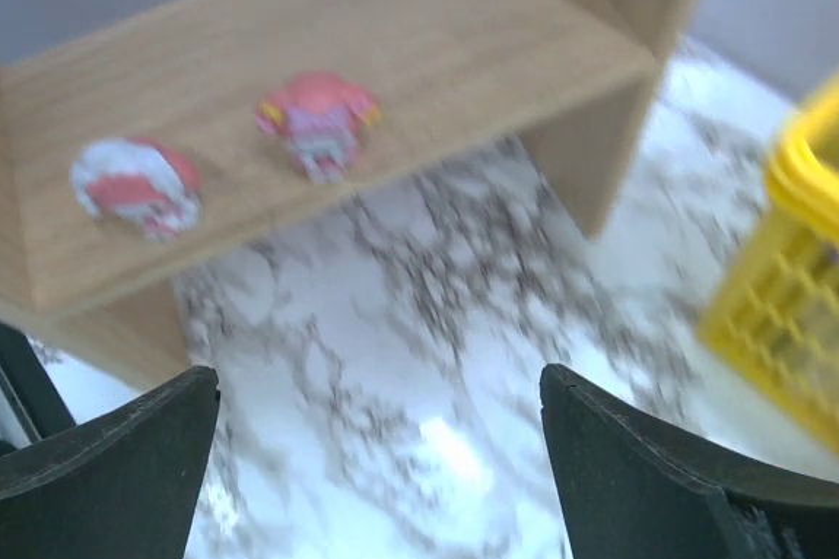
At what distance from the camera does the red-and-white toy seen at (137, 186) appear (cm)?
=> 26.7 cm
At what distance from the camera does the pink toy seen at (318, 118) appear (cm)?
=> 26.8 cm
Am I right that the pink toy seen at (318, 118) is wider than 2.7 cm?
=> yes
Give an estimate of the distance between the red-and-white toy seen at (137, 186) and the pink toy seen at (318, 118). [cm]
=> 9.1 cm
